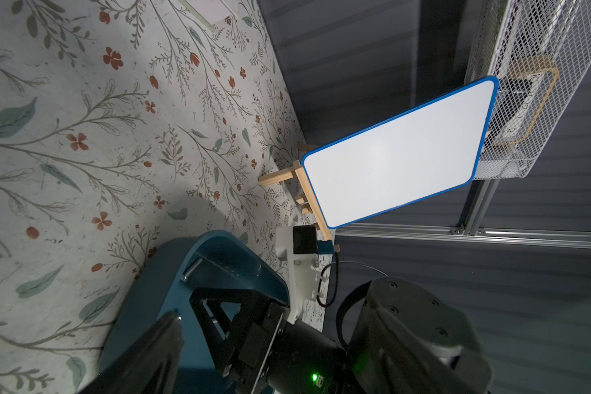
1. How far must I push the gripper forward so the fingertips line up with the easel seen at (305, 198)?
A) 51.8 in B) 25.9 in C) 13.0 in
C)
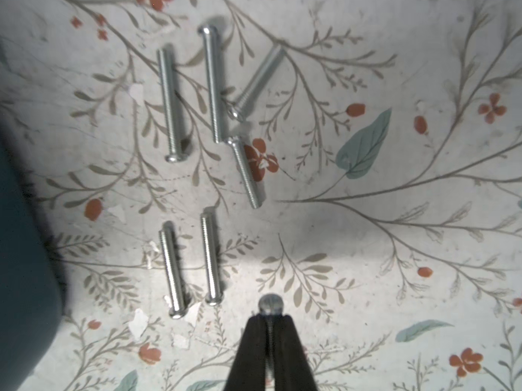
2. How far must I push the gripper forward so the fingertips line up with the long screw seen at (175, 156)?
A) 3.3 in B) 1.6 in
B)
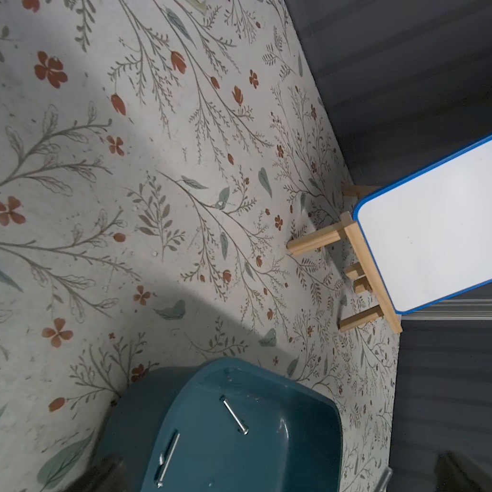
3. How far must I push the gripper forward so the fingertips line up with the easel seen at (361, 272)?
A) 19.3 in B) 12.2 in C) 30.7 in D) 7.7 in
B)
